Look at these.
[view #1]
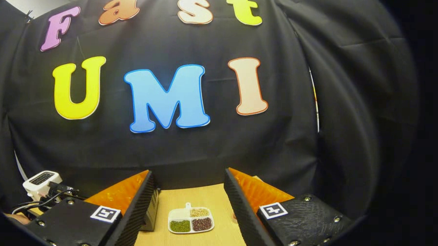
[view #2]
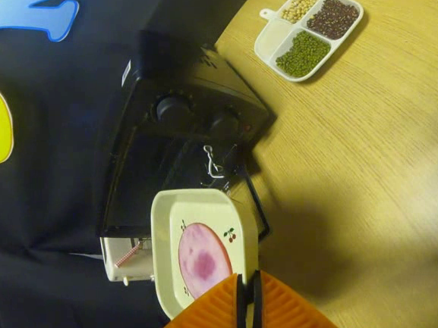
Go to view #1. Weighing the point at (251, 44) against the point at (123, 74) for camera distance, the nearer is the point at (123, 74).
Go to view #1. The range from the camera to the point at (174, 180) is 0.666 meters.
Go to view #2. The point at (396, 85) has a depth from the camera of 0.176 meters.
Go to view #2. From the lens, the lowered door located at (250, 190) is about 0.327 meters away.
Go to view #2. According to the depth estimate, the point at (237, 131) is 0.305 meters from the camera.
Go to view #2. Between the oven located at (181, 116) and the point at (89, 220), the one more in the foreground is the oven located at (181, 116).
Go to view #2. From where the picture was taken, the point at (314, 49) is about 0.253 meters away.
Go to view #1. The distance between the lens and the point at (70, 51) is 0.399 meters.
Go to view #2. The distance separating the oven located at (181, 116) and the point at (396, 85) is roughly 0.227 meters.
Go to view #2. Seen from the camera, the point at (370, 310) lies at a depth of 0.165 meters.
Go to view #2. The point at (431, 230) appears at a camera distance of 0.137 meters.
